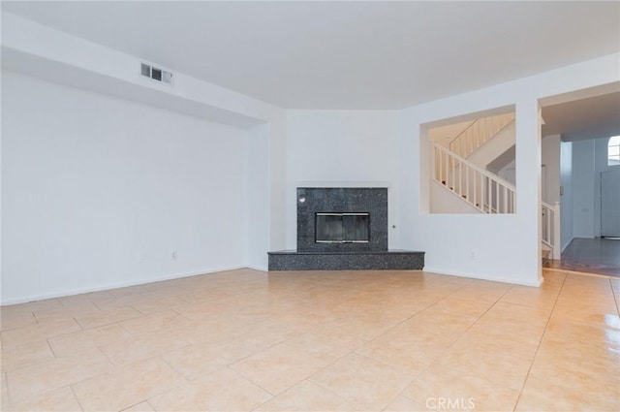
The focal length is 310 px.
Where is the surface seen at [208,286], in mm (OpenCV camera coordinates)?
(-1297, 1030, 4000)

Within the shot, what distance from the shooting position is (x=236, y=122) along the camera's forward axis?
5.03m

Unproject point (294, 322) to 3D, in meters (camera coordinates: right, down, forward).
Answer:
(-0.14, 1.00, 2.69)

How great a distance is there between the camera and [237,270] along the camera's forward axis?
16.6ft

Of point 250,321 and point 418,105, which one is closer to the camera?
point 250,321

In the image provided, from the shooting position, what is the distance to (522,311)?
2939 millimetres

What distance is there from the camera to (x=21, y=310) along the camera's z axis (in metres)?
3.01

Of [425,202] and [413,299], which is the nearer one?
[413,299]

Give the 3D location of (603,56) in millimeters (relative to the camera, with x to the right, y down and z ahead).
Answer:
(3244, -1652, 3457)

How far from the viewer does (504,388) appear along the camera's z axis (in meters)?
1.68

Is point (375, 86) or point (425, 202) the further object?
point (425, 202)

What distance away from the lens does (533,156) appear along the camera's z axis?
3967 millimetres

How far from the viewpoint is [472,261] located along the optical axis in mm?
4473

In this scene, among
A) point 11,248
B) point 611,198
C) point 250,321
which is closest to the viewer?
point 250,321

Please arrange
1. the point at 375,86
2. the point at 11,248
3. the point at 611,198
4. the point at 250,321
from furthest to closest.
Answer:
the point at 611,198, the point at 375,86, the point at 11,248, the point at 250,321

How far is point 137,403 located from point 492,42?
13.4 feet

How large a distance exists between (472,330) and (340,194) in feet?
10.2

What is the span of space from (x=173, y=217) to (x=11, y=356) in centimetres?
258

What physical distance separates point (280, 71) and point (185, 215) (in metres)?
2.47

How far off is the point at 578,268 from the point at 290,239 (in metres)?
4.74

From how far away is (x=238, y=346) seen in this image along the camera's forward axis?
2213 mm

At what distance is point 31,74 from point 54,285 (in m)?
2.27

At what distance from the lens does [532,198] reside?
3945 mm
